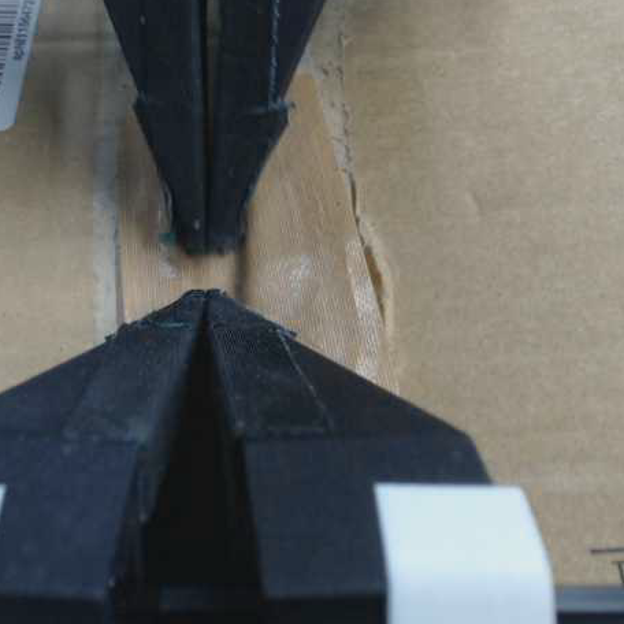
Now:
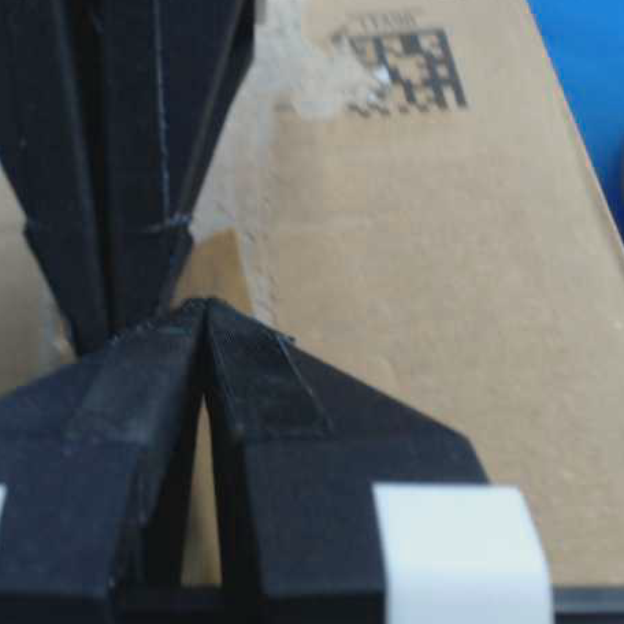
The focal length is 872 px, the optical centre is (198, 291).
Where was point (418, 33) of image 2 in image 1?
out of view
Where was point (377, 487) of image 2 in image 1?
on the gripper
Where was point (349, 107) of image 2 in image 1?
out of view
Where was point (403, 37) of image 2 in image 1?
out of view
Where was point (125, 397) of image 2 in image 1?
on the gripper
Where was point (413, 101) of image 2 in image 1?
out of view
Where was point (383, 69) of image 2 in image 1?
out of view
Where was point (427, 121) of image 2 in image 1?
out of view
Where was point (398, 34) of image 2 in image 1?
out of view
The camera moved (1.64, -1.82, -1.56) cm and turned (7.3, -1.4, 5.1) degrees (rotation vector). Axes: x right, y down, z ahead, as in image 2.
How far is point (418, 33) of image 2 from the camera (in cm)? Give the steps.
Same point in image 1: out of view, so can't triangulate
Depth ≈ 24.2 cm
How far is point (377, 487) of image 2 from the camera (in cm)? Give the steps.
Same point in image 1: it moves with the camera, so can't triangulate
Depth ≈ 6.9 cm
